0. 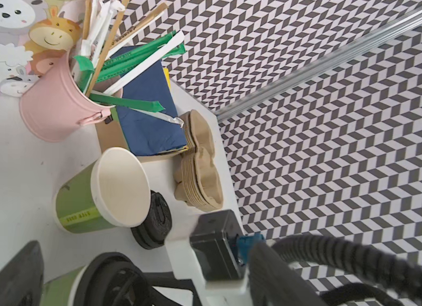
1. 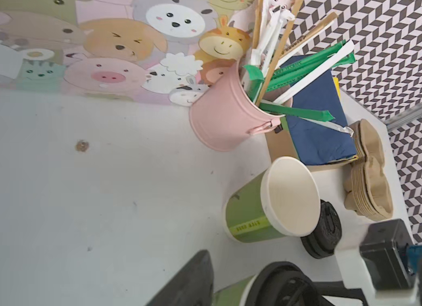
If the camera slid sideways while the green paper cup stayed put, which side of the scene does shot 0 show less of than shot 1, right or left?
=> Left.
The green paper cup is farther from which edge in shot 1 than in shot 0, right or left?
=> Left.
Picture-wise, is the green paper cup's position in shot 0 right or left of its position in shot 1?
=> Left.
